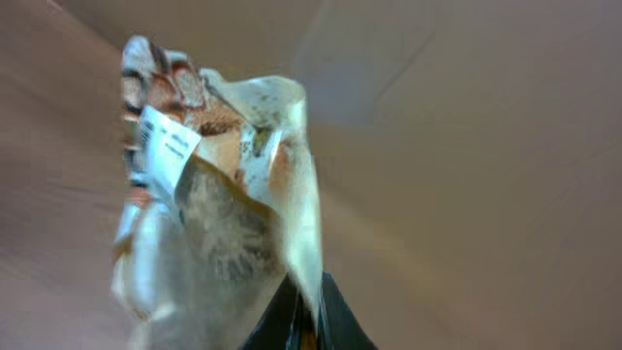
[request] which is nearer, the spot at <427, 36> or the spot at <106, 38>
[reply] the spot at <427, 36>
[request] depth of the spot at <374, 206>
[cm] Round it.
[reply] 62 cm
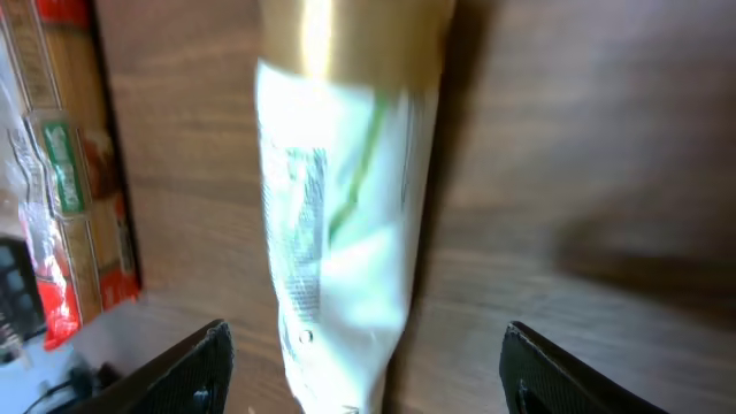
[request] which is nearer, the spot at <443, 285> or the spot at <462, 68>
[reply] the spot at <462, 68>
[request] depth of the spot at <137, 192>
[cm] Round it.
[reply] 29 cm
